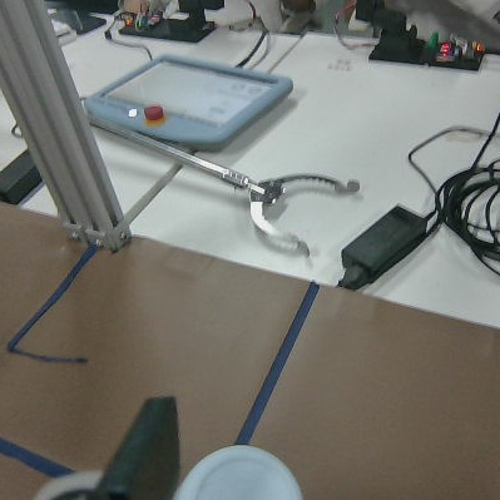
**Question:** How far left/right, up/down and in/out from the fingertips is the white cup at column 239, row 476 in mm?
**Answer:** 43 mm left, 78 mm down and 94 mm forward, gripper frame.

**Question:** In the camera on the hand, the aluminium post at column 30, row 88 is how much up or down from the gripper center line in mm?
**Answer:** Move 114 mm up.

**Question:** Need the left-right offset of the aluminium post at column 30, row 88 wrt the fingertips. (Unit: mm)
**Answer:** Around 249 mm left.

